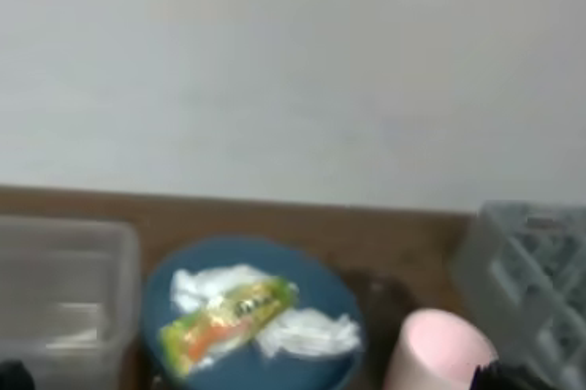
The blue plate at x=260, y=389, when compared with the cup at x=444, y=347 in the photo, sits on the left.
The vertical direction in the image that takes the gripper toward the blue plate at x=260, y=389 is down.
